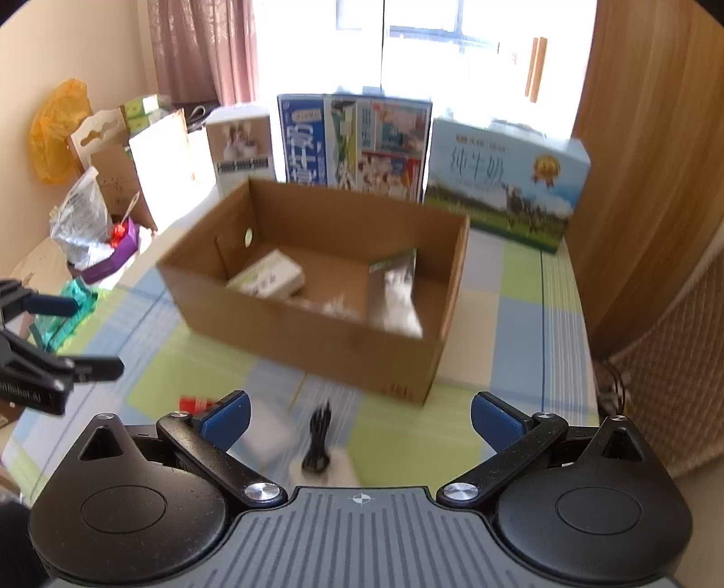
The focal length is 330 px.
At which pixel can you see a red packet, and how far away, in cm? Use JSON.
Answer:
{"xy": [195, 401], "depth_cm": 33.2}

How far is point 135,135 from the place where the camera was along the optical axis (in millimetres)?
849

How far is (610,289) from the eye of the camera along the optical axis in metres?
0.71

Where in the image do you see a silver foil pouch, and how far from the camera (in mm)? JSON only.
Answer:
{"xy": [398, 290], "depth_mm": 400}

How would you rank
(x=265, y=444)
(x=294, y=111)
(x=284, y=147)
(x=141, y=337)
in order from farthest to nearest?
1. (x=284, y=147)
2. (x=294, y=111)
3. (x=141, y=337)
4. (x=265, y=444)

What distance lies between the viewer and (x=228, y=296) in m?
0.32

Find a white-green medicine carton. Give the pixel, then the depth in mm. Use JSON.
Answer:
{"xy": [267, 276], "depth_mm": 447}

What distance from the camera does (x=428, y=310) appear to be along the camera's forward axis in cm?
45.6

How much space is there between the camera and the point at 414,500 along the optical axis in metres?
0.05

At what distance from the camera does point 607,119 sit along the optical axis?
43.0cm

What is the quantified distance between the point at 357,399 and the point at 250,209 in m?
0.33

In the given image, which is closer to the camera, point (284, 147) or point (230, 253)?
point (230, 253)

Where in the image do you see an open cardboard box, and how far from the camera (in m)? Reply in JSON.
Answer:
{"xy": [317, 335], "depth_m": 0.323}

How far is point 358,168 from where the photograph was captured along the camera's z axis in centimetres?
56.8

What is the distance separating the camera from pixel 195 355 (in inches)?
15.77

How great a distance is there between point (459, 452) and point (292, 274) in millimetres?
310

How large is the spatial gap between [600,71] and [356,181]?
533mm

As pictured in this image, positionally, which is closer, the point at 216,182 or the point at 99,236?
the point at 216,182

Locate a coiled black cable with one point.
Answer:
(319,448)

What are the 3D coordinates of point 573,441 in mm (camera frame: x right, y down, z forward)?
(56, 37, 70)

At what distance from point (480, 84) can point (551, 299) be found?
1.16 meters

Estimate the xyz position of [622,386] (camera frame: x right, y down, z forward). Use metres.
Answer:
(0.663, 0.216, 0.642)
